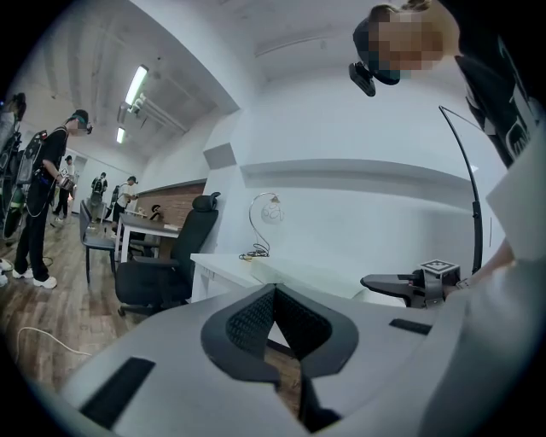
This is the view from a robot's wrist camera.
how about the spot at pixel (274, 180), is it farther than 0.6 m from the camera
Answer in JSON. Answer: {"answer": true}
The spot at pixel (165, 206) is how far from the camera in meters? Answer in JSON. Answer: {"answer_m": 2.085}
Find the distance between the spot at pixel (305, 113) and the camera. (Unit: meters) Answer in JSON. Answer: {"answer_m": 0.935}
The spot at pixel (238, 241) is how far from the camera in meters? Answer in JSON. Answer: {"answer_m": 1.139}
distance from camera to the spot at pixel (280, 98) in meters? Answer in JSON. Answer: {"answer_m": 1.125}
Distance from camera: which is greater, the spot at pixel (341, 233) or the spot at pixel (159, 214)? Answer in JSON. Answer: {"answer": "spot at pixel (159, 214)"}
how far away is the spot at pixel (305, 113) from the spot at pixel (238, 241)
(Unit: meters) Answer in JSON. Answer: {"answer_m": 1.305}
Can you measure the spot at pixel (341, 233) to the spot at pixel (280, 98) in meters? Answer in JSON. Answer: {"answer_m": 1.521}
